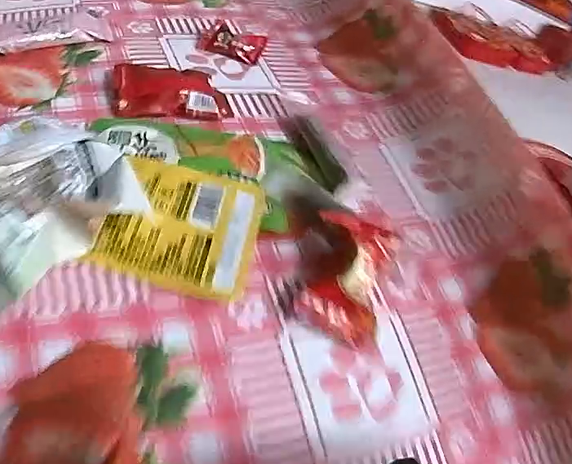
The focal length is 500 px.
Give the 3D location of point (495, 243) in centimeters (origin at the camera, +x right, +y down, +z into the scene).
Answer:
(14.1, 0.2, 31.5)

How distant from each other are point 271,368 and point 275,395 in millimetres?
13

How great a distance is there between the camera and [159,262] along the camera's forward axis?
23.1cm

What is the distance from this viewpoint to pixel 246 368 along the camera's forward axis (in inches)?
8.68

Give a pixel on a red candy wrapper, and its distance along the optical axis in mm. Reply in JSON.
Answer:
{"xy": [340, 271], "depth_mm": 249}

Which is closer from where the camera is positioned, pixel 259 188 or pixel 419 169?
pixel 259 188

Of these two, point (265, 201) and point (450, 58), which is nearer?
point (265, 201)

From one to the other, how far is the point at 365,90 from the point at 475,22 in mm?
2135

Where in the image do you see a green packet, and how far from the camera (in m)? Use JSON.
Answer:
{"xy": [201, 149], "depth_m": 0.282}

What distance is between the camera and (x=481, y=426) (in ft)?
0.818

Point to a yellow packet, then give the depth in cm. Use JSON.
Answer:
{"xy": [177, 231], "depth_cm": 24.2}

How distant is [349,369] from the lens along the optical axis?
239 millimetres

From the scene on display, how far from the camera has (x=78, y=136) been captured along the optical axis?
21.1cm

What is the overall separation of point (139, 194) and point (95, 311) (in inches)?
2.21

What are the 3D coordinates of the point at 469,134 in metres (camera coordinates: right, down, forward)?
(0.137, -0.074, 0.348)

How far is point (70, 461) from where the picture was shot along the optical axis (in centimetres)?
16.5

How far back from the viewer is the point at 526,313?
0.949 ft

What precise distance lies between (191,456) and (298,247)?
12.4 cm

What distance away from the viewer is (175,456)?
7.33 inches

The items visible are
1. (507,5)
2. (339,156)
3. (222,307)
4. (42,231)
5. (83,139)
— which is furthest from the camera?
(507,5)
